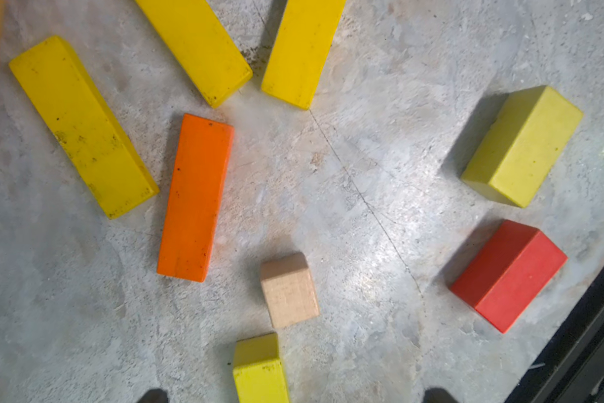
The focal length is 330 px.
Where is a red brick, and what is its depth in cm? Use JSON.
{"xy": [508, 274], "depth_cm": 19.9}
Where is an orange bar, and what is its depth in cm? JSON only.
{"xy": [195, 197], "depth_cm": 19.0}
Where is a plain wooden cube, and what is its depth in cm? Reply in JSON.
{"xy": [289, 289], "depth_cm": 18.8}
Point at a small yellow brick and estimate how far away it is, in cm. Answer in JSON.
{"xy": [264, 394], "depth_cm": 19.8}
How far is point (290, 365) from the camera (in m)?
0.228
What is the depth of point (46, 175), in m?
0.194
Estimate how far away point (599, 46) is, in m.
0.210
